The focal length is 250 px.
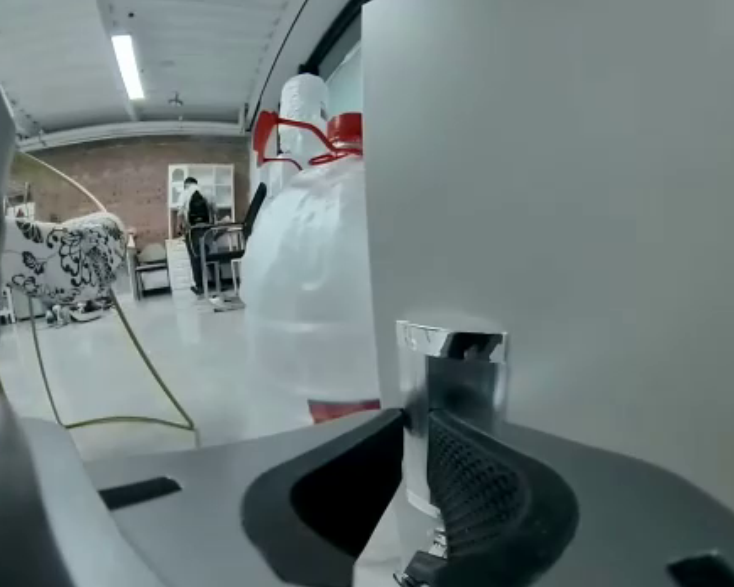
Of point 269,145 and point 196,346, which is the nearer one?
point 269,145

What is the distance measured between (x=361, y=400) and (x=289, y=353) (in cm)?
7.0

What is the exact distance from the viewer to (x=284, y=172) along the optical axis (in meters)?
1.153

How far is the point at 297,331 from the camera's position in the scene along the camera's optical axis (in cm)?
20.2

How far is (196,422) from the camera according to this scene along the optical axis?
536mm

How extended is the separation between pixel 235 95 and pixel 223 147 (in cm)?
88.9

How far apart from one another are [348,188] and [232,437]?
1.772 feet

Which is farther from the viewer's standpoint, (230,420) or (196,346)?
(196,346)

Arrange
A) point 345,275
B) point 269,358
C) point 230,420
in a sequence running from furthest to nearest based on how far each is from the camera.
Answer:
point 230,420 → point 269,358 → point 345,275

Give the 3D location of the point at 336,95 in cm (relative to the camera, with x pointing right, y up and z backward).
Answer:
(-33.5, 174.7, -196.8)

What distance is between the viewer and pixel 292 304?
0.201m

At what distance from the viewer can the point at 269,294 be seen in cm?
21.0

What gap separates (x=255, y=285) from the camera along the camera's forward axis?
21.6 cm

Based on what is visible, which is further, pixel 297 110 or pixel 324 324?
pixel 297 110

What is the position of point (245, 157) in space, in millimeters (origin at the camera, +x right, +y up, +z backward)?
(-2149, 2285, -4029)

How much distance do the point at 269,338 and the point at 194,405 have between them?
23.96 inches

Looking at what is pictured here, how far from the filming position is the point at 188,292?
10.096 ft

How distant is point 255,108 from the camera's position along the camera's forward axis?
11.436 feet

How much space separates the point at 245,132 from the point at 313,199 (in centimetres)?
512.7

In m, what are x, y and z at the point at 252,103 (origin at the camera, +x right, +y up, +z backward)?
(-1.950, 2.978, -3.494)

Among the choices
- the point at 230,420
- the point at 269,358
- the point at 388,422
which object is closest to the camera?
the point at 388,422

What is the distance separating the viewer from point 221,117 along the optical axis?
3746mm
